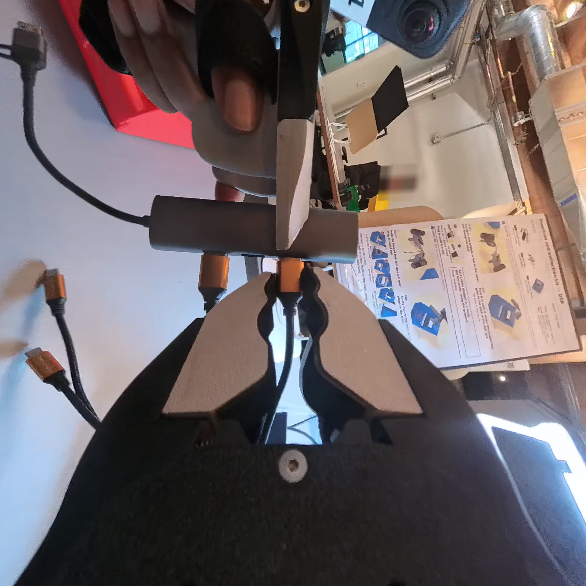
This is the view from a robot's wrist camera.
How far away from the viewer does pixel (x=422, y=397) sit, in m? The range from the camera to pixel (x=422, y=397) is 0.067 m.
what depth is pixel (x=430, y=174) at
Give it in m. The range from the camera to pixel (x=430, y=174) is 4.211 m.
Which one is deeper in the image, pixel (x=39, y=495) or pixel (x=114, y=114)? As for pixel (x=114, y=114) and pixel (x=39, y=495), the farther away is pixel (x=114, y=114).
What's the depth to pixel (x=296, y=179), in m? From the lens, pixel (x=296, y=179) is about 0.109 m away.
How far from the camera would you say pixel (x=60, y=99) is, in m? Looking through the camera, pixel (x=60, y=99) is about 0.216 m away.
